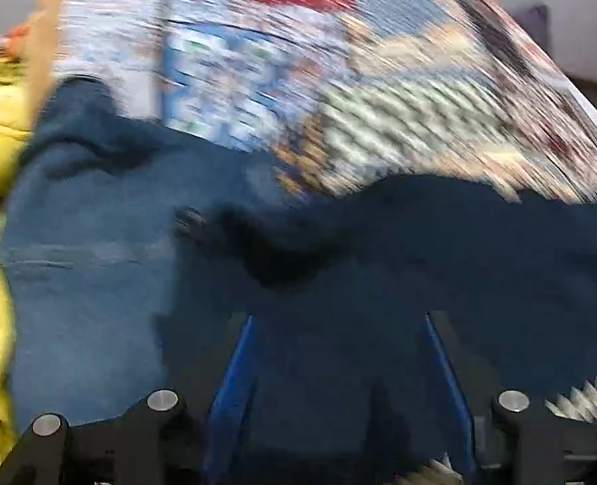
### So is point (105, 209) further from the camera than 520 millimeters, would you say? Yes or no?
no

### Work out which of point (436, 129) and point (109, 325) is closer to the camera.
I'd say point (109, 325).

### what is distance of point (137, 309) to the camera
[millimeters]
It's 244 millimeters away.

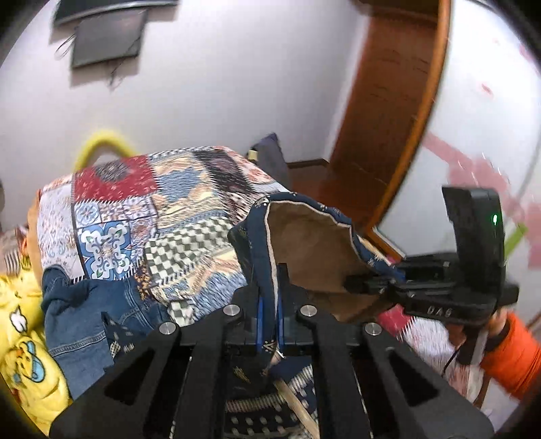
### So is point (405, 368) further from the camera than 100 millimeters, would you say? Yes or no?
no

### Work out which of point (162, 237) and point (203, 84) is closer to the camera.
I'd say point (162, 237).

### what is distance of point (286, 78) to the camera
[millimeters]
It's 1345 millimeters away.

